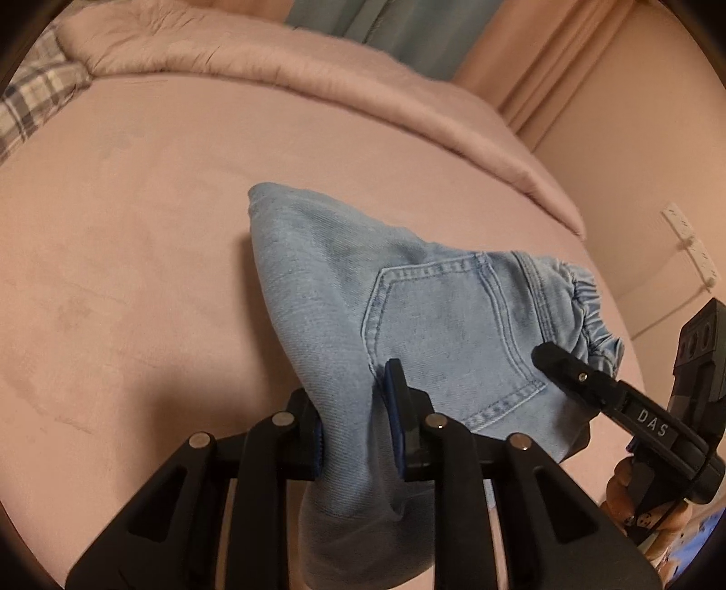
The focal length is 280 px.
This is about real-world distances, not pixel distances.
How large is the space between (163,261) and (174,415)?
0.324 feet

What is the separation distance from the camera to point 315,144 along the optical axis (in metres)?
0.310

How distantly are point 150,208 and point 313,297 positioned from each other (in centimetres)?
16.7

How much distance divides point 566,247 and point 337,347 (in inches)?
28.11

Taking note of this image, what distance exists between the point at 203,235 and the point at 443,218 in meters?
0.269

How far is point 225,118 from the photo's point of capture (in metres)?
0.272

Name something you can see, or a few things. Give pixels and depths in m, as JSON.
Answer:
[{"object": "pink bed sheet", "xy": [135, 227], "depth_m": 0.147}, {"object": "rolled pink blanket", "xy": [318, 77], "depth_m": 0.395}]

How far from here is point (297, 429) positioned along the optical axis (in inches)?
2.92

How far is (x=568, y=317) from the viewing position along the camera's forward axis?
165 millimetres

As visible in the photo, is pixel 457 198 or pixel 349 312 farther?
pixel 457 198

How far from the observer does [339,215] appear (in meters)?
0.153

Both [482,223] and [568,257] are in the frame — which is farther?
[568,257]

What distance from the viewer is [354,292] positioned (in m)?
0.140

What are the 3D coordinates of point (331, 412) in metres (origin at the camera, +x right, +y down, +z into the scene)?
(-0.013, 0.040, 0.093)

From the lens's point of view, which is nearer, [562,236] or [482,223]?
[482,223]

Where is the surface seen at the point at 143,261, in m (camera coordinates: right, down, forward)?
(-0.146, -0.024, 0.138)

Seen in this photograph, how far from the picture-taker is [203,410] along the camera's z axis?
0.112 metres

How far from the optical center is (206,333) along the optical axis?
0.136 metres
